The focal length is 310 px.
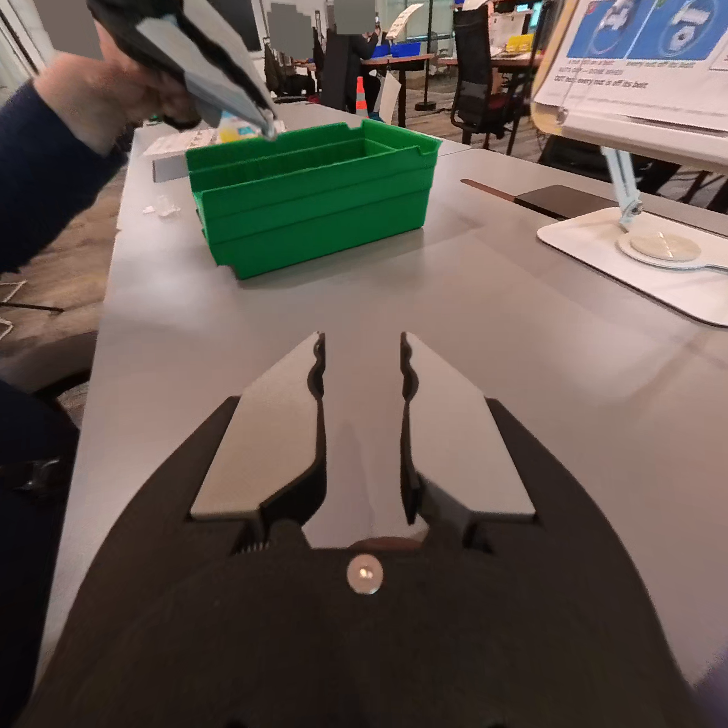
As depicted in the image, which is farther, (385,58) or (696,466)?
(385,58)

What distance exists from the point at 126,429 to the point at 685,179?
11.005ft

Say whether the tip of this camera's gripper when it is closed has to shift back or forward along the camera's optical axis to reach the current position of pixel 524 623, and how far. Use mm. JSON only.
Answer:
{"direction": "back", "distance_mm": 108}

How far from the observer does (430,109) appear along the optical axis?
15.827 feet

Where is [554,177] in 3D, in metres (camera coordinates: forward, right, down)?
(0.544, 0.339, -0.333)

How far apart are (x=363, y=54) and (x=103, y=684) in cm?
414.1

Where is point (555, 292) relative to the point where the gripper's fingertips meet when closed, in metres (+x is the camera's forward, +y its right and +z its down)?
(0.163, 0.199, -0.060)

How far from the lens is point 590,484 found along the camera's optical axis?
0.604 feet

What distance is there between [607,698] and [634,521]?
0.182 metres

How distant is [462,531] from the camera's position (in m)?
0.064

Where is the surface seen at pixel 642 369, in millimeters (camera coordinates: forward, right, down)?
(240, 219, 5)

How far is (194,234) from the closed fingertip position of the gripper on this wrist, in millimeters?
463

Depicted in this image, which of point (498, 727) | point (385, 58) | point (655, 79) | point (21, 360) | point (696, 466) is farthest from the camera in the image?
point (385, 58)

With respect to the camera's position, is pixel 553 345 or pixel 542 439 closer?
pixel 542 439

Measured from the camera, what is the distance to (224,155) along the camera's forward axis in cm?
44.0

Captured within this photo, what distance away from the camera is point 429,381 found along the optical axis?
0.101 m

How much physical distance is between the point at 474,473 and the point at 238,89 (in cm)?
33.2

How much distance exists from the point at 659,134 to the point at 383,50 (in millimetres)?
4846

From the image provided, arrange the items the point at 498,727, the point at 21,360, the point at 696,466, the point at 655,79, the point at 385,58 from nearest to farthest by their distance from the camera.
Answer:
the point at 498,727 < the point at 696,466 < the point at 655,79 < the point at 21,360 < the point at 385,58

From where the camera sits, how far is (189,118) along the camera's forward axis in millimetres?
306

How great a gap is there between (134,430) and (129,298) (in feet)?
0.690

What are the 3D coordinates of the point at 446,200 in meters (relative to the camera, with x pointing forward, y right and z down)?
(0.507, 0.138, -0.272)

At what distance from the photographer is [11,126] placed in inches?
11.00

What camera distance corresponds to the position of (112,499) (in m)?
0.198

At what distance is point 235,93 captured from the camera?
248 mm

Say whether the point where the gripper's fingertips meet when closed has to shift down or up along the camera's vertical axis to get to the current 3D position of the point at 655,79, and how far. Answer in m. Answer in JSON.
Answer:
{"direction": "up", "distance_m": 0.212}

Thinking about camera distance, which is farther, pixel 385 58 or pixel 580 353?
pixel 385 58
